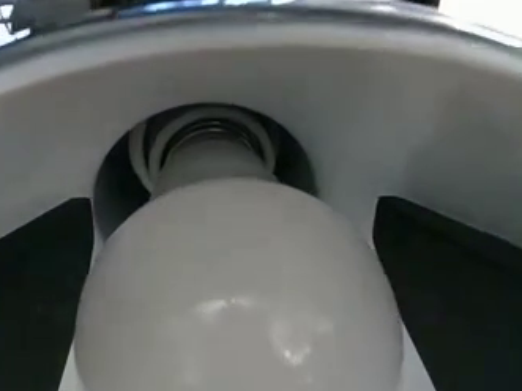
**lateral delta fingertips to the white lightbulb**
left 0.5 cm

